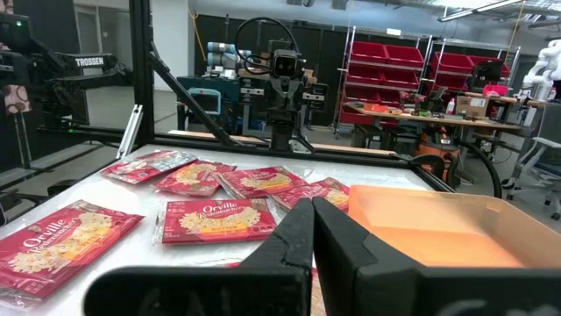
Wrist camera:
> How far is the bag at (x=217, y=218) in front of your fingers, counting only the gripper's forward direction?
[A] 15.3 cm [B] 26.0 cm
B
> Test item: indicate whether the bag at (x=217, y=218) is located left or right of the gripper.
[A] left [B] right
A
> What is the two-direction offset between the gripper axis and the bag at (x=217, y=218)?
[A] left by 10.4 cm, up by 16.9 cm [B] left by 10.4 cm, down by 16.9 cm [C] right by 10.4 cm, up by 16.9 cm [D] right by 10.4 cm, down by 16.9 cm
B
